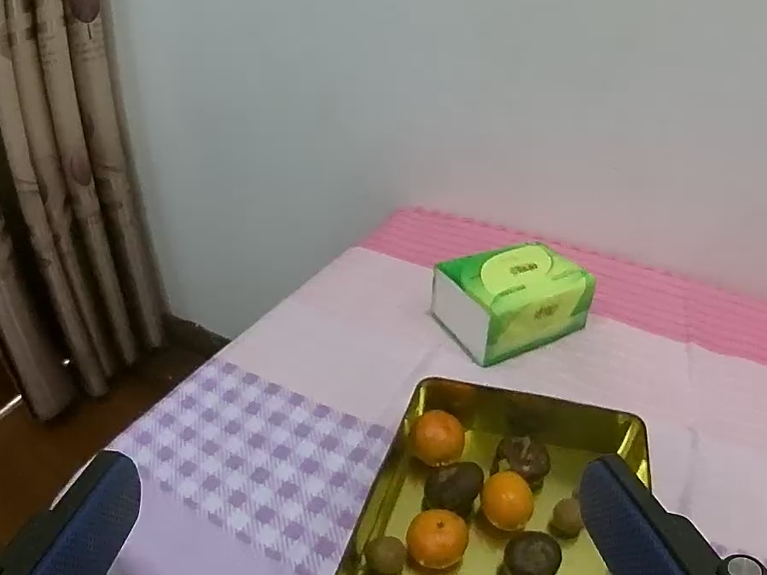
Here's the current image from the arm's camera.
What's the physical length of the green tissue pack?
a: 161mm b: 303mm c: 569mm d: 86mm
a
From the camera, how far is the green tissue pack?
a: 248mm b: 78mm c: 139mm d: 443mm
d
